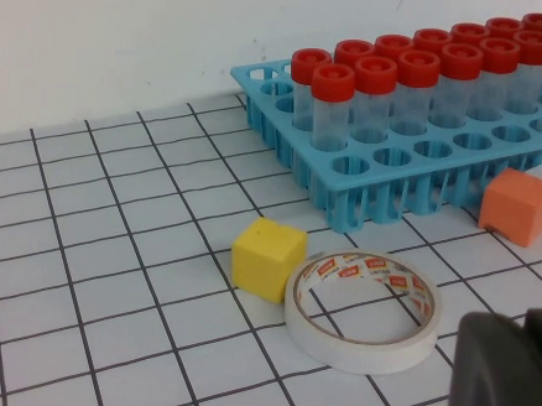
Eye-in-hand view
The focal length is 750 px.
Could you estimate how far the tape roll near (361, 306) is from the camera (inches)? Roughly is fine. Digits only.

19

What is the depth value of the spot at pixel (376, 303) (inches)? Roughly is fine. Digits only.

19

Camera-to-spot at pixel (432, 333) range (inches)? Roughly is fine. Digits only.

17

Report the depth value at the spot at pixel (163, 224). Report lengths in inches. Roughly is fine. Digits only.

21

